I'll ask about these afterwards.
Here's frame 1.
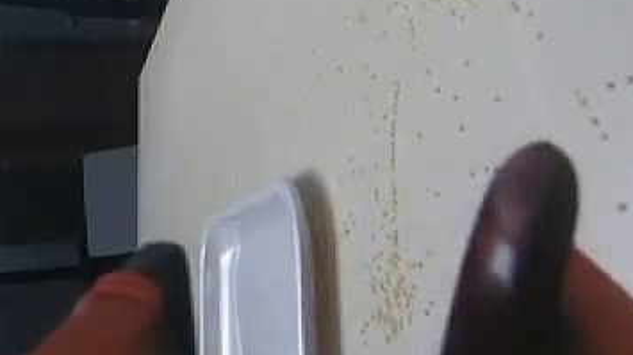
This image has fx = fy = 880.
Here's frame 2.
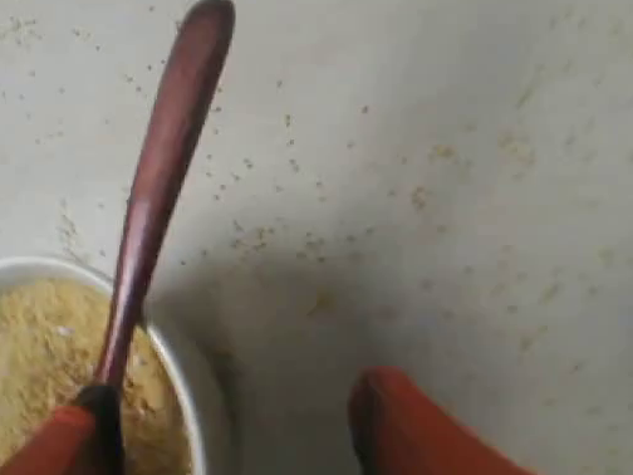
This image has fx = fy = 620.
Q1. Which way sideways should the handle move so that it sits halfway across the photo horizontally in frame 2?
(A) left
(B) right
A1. B

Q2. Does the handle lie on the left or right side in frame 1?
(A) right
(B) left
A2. A

